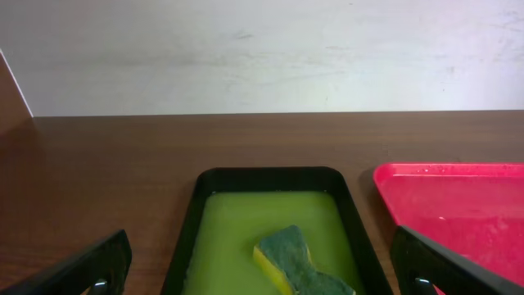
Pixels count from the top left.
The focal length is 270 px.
[request] Exercise: find the lateral displacement from the fingertips to the sponge at column 281, row 252. Reply in plain English.
[reply] 0.7 inches right.
[request] What's the range from the camera to the sponge at column 281, row 252? Reply in plain English.
[reply] Around 10.2 inches.
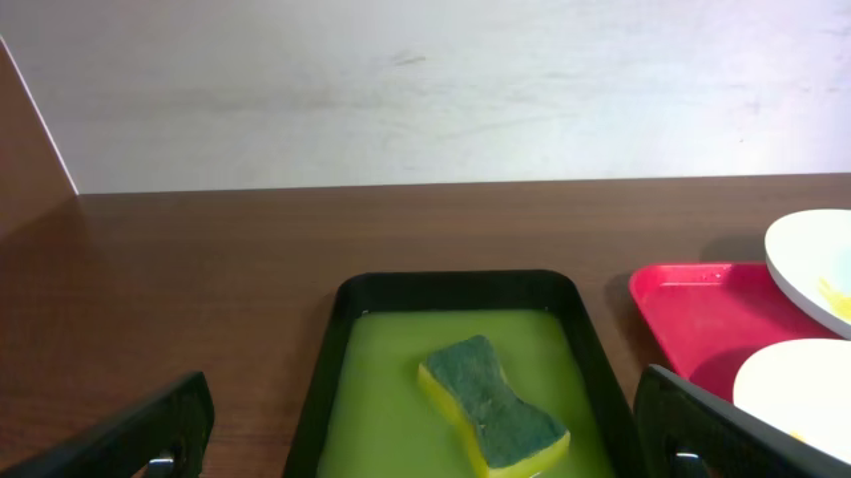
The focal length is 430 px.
[request] Exercise: find the lateral displacement from the fingertips to the sponge at column 515, row 438. Reply in plain English.
[reply] 2.0 inches right.
[request] What's the range from the camera to the sponge at column 515, row 438? Reply in plain English.
[reply] Around 9.5 inches.
